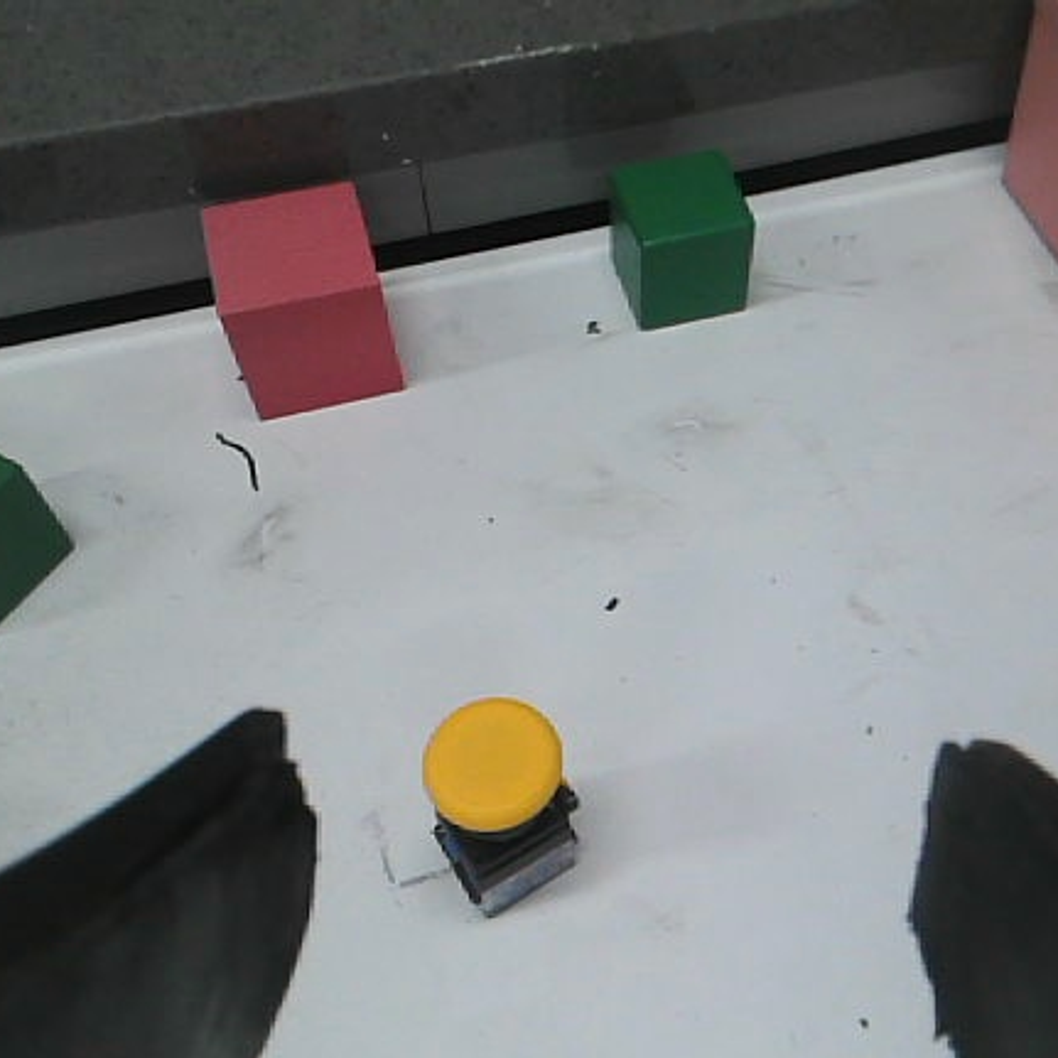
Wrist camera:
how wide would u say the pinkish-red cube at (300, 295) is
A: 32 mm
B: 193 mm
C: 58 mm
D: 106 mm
C
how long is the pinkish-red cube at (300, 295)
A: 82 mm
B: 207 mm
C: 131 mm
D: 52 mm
A
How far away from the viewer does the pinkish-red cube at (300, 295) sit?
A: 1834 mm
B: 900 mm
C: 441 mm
C
